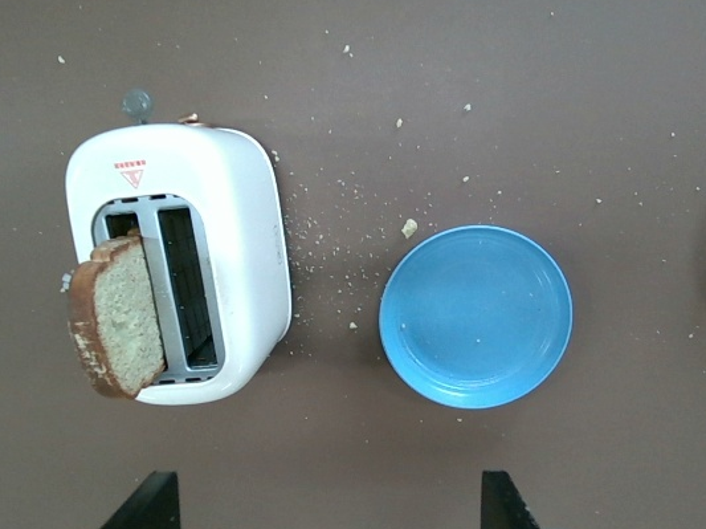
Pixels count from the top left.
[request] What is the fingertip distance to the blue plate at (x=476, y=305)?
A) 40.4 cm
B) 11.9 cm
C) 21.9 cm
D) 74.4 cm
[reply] A) 40.4 cm
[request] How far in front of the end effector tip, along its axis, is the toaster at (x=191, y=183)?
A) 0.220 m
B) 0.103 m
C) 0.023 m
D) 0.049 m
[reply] A) 0.220 m
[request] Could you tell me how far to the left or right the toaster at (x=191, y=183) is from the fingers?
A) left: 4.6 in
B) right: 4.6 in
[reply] A) left: 4.6 in
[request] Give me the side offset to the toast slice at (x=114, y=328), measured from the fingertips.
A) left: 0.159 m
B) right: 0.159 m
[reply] A) left: 0.159 m
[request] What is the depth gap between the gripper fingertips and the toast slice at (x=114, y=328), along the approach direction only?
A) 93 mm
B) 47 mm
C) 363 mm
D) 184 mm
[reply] D) 184 mm
